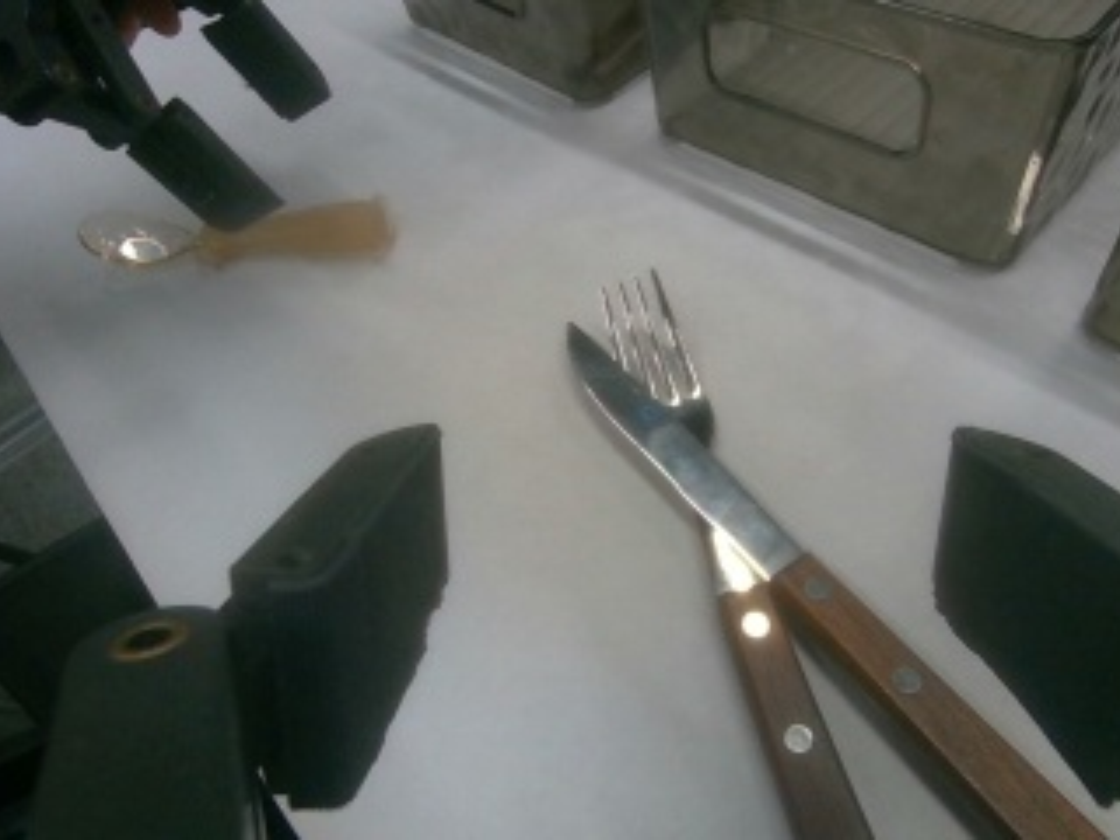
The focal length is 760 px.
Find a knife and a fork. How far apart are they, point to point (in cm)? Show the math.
Knife: pixel (1023, 803), depth ≈ 14.8 cm
Fork: pixel (817, 792), depth ≈ 15.5 cm
Gap across the image ≈ 3.8 cm
Depth gap = 15.5 - 14.8 = 0.7 cm
Straight-line distance = √(gap across the image² + depth gap²) = √(3.8² + 0.7²) = 3.9 cm
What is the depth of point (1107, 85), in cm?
21.5
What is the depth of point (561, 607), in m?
0.197
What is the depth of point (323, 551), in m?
0.069
